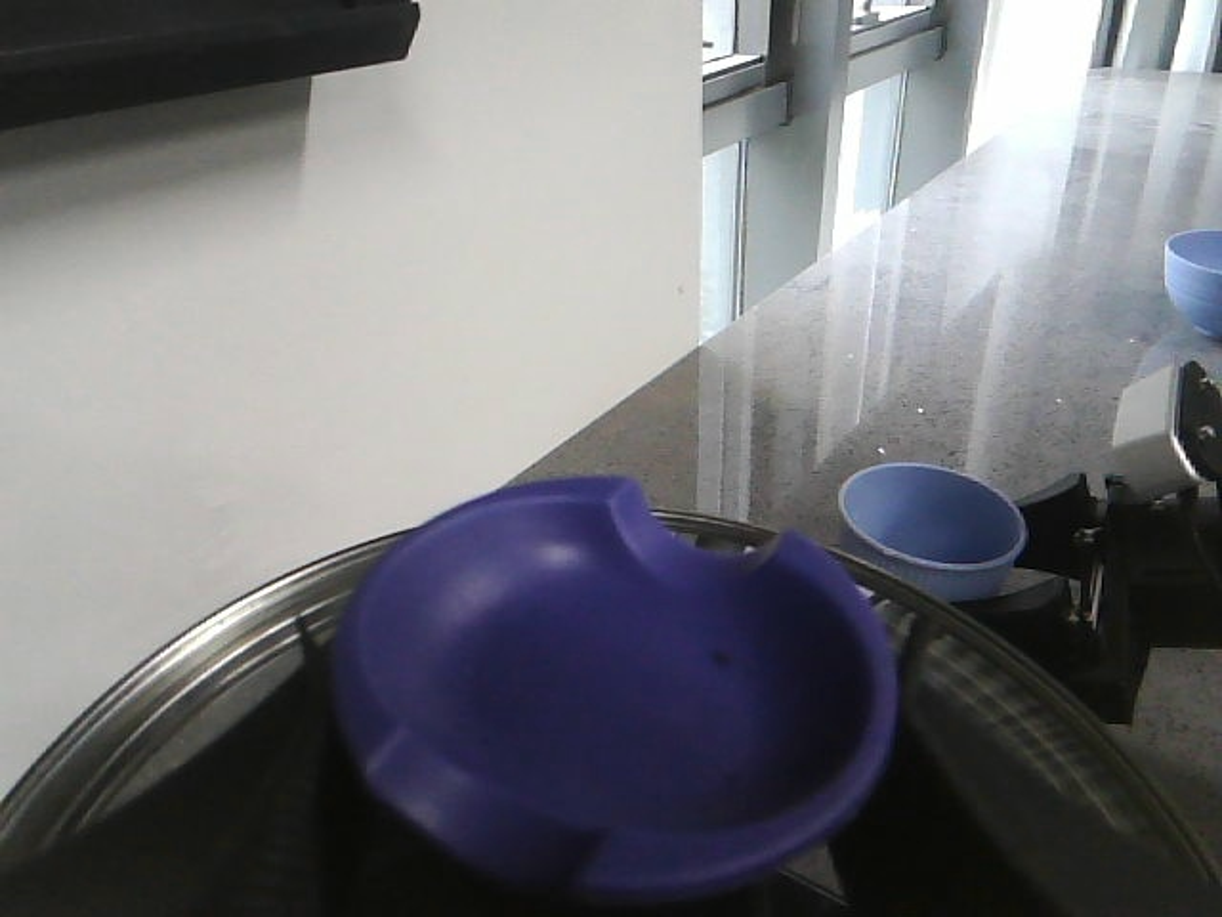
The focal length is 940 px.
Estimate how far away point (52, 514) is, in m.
0.406
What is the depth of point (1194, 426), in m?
0.367
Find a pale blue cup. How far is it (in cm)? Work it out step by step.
Position in the image: (927, 524)
Edges: (844, 481), (1013, 566)
Apparent size = √((1013 − 844)² + (566 − 481)²) = 189 px
True size ≈ 9.0 cm
Depth = focal length × true size / apparent size = 940 × 9.0 / 189 = 44.8 cm
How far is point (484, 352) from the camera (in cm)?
62.1
